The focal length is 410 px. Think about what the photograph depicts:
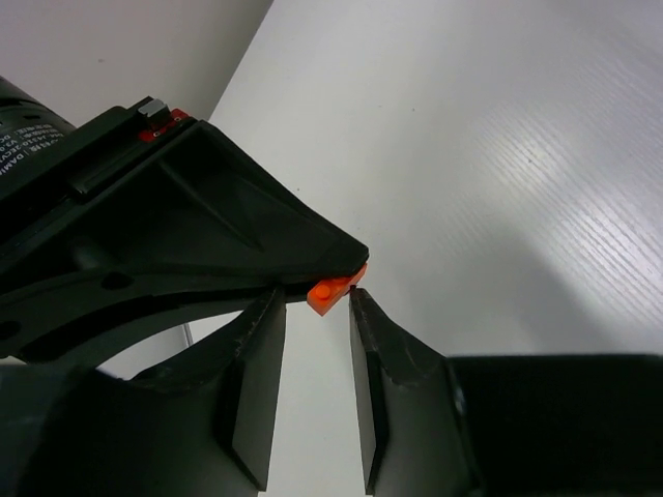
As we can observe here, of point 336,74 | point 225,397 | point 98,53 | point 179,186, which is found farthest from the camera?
point 98,53

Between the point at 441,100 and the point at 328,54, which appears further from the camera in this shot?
the point at 328,54

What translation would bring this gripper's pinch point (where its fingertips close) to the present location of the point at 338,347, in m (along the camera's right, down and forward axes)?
(0.009, 0.077, 0.244)

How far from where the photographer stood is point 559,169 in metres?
0.265

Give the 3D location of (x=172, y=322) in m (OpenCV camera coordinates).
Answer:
(-0.064, 0.029, 0.158)

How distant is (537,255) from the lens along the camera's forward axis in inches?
10.64

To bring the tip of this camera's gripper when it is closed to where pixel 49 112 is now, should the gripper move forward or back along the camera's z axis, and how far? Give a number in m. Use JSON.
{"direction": "forward", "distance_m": 0.026}

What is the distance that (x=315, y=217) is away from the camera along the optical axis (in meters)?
0.149

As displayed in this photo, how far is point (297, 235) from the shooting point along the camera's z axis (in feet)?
0.477

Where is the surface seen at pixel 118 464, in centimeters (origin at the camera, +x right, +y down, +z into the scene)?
(-2.2, 2.2, 4.0)

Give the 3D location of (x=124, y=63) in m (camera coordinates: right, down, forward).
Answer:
(-0.314, -0.276, 0.599)

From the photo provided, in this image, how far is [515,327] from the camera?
0.904 feet

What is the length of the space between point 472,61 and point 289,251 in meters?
0.263

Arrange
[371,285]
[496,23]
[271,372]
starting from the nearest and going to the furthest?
1. [271,372]
2. [496,23]
3. [371,285]

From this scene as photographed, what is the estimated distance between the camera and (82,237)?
132mm

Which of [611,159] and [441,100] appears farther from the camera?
[441,100]

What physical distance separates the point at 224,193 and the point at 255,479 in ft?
0.326

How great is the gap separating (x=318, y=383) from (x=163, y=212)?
0.303 m

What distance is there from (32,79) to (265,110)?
343mm

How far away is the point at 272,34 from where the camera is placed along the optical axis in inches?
21.08

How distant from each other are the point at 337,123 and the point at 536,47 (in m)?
0.200

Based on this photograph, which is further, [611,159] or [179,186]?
[611,159]

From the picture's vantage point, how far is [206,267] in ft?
0.445

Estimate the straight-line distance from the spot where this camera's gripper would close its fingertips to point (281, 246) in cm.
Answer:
2.4

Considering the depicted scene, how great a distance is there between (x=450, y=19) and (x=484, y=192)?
0.156m

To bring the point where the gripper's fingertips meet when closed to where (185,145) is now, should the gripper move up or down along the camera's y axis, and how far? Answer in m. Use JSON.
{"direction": "up", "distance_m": 0.057}

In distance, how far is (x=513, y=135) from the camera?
0.949ft
